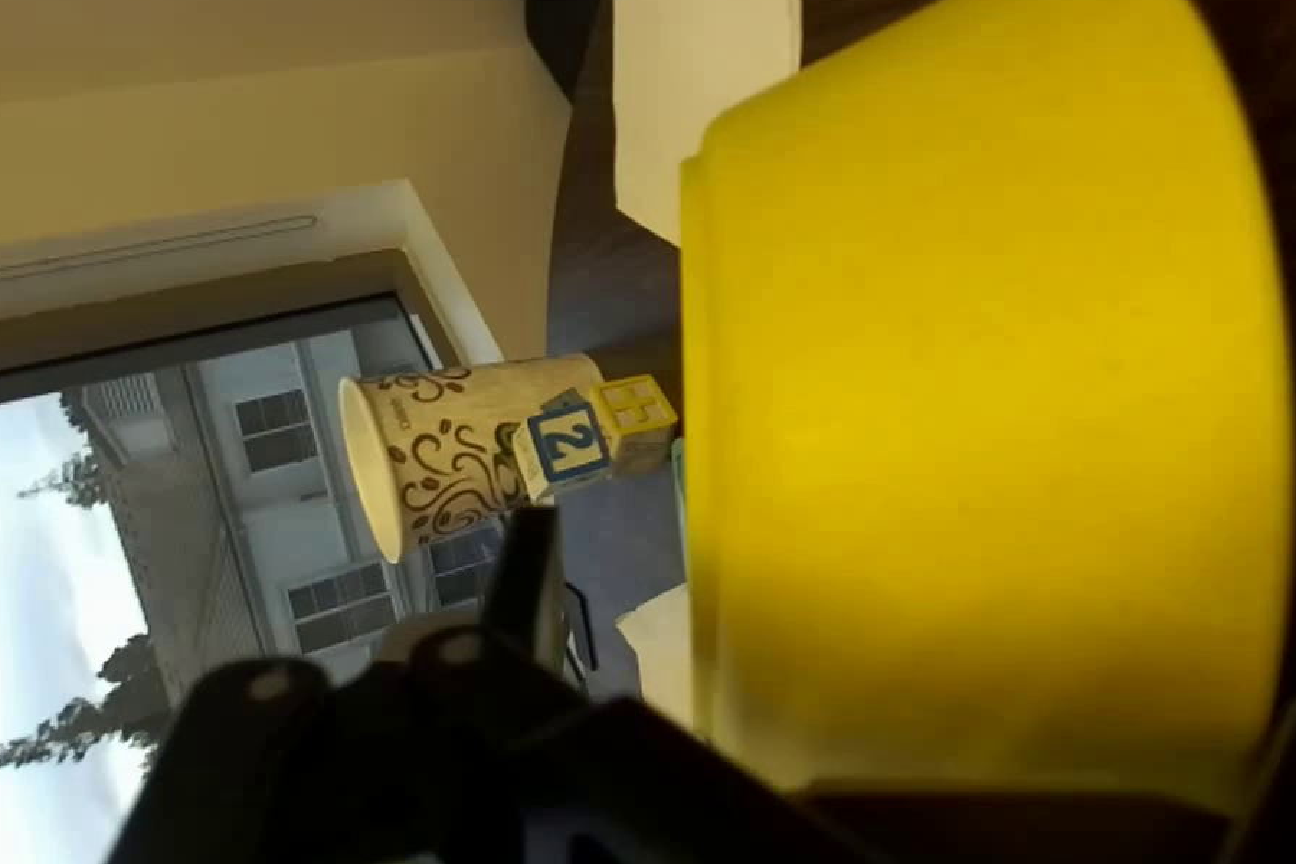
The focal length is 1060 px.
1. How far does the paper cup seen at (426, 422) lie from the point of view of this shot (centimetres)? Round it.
46 centimetres
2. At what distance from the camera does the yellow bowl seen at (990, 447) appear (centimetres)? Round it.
13 centimetres
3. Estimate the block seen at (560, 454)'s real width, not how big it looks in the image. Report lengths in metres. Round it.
0.04 metres
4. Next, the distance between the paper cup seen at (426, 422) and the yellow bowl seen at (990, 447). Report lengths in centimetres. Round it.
36 centimetres
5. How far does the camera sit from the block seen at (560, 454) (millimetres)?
437 millimetres
